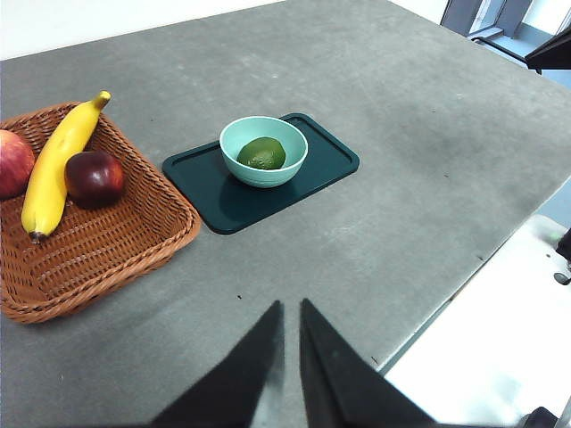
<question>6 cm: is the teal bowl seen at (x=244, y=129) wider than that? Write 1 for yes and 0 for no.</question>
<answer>1</answer>
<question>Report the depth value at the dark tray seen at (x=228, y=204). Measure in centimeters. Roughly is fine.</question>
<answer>Approximately 54 cm.</answer>
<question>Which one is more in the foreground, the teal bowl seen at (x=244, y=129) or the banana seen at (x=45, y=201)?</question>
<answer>The banana.</answer>
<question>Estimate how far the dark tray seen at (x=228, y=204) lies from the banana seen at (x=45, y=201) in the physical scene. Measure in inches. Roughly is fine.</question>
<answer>Approximately 8 in.</answer>
